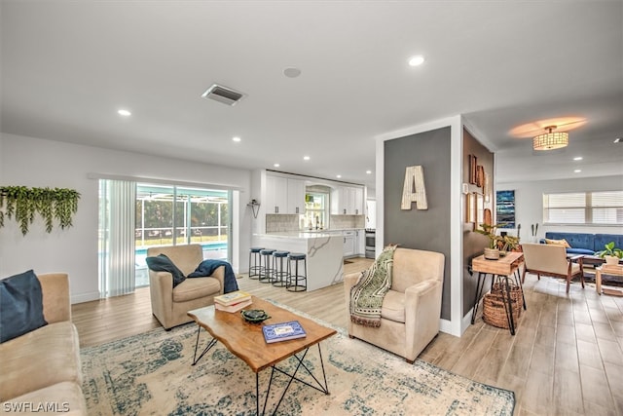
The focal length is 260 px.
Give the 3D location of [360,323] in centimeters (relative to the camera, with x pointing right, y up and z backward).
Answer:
(51, -120, -273)

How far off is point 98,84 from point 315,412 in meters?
3.14

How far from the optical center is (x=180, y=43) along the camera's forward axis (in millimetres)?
1751

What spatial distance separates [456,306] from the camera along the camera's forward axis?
3.02 m

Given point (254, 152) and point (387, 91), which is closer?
point (387, 91)

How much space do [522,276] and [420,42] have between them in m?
5.65

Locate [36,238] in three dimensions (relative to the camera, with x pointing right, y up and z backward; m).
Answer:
(-4.03, -0.44, -3.88)

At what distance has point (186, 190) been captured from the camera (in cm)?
595

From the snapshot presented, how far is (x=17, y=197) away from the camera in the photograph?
145 inches

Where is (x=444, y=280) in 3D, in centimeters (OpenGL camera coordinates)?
(157, -85, -313)

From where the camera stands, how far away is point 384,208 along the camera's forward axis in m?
3.73

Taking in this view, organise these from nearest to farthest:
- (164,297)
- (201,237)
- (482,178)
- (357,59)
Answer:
1. (357,59)
2. (164,297)
3. (482,178)
4. (201,237)

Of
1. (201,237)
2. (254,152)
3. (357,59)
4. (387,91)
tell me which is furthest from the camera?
(201,237)

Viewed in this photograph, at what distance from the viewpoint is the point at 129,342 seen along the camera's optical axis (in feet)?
9.27

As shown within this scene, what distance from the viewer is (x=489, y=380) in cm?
220

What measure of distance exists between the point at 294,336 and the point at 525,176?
8414mm

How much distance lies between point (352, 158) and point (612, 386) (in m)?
4.23

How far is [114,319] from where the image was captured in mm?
3518

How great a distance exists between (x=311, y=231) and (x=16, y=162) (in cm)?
582

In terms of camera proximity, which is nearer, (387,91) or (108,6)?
(108,6)

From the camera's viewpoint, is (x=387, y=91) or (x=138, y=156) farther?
(x=138, y=156)

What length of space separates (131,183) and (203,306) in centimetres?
284

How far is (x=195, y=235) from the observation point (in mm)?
6039
